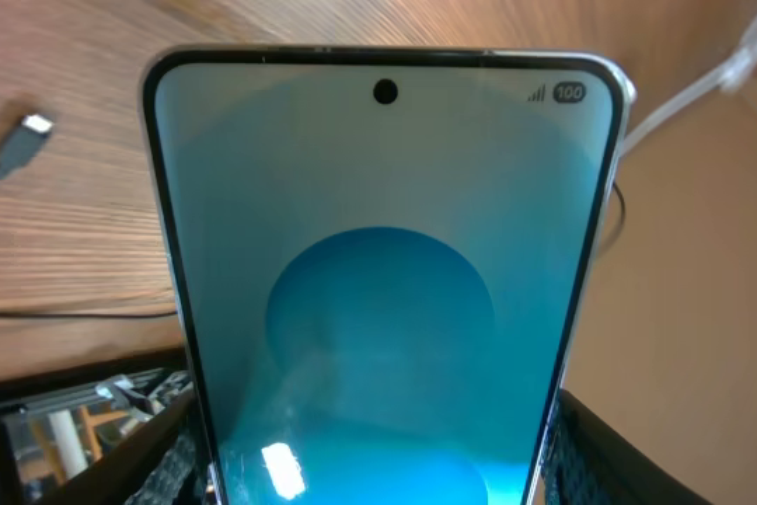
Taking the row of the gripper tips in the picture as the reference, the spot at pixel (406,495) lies below it.
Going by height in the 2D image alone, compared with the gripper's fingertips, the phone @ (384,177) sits higher.
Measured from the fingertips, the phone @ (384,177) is 2.0 inches away.
